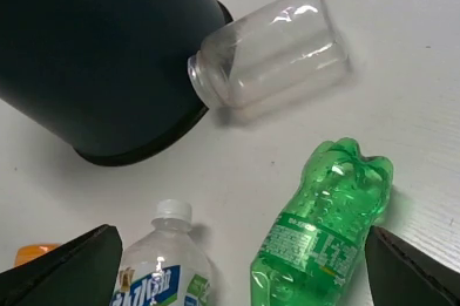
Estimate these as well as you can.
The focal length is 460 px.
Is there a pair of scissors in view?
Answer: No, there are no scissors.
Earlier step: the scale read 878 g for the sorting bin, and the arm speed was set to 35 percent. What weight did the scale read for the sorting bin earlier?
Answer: The scale read 878 g for the sorting bin.
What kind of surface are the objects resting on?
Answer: They are on a plain, light-coloured flat surface.
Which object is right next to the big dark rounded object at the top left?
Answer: A clear, empty plastic container
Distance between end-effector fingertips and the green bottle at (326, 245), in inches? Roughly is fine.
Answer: About 6 inches
